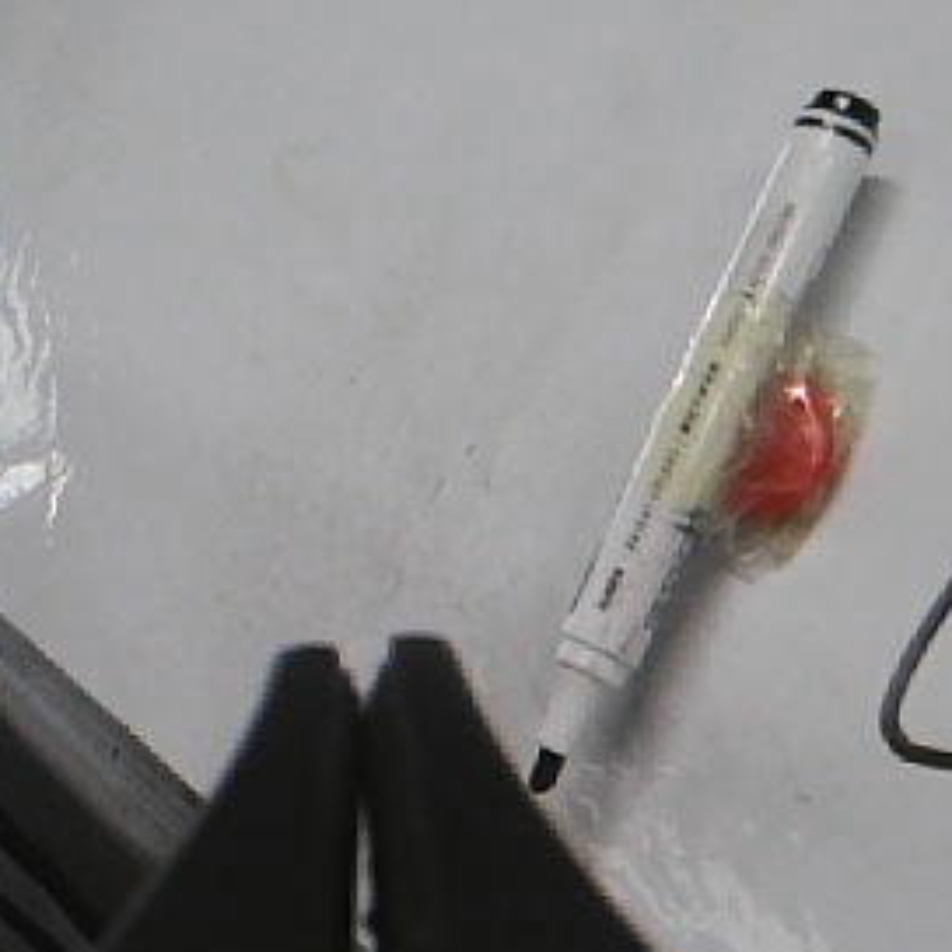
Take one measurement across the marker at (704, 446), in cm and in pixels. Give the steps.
Physical span ≈ 1.6 cm
Endpoints: (651, 423), (734, 459)
Span in the image = √((734 - 651)² + (459 - 423)²) = 90 px
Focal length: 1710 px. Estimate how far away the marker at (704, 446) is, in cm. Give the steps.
Distance from the camera = focal length × physical span / span in the image = 1710 × 1.6 / 90 = 30.4 cm
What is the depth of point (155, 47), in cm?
57.1
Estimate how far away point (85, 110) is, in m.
0.59
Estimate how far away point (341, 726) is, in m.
0.10
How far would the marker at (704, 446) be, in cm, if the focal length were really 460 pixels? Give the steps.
Distance from the camera = focal length × physical span / span in the image = 460 × 1.6 / 90 = 8.2 cm
